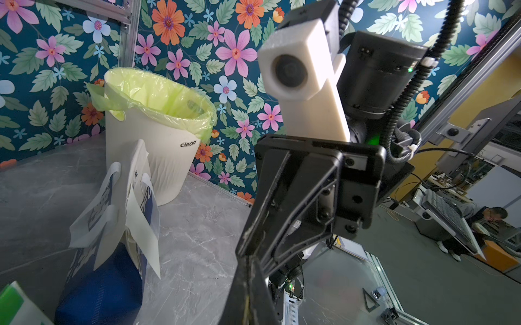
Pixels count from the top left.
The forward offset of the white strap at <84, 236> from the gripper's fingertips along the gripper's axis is 14.1 cm.
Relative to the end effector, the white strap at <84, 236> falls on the left.
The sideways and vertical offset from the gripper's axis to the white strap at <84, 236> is 25.8 cm to the left and 13.2 cm down.
